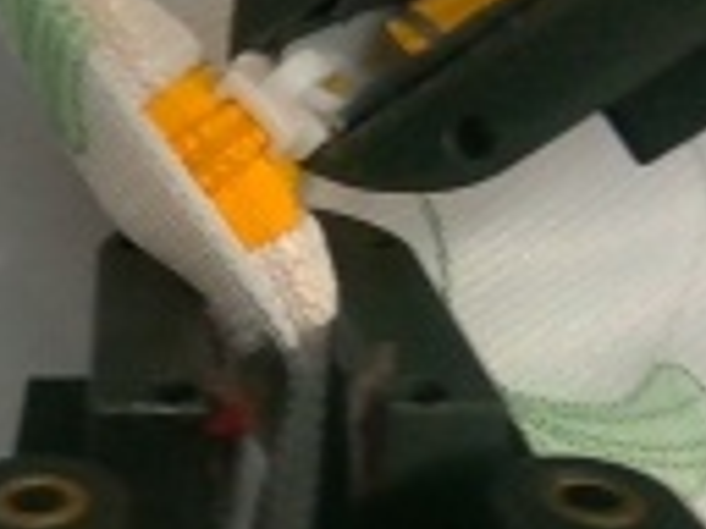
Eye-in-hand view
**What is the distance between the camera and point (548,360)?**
13.2 cm

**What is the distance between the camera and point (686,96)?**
9.6 cm

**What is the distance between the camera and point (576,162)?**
14.4 cm

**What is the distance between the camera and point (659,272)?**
14.1 cm

